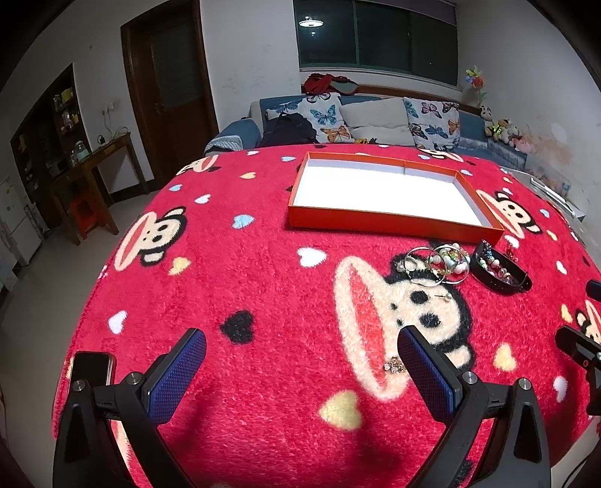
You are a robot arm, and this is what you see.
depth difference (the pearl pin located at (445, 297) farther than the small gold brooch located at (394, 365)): 0.037 meters.
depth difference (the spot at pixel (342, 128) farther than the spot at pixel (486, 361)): 1.418 meters.
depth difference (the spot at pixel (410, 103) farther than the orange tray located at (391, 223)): 1.195 meters.
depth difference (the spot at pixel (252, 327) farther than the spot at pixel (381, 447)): 0.079 meters.
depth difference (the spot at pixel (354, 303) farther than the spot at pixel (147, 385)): 0.144 meters.
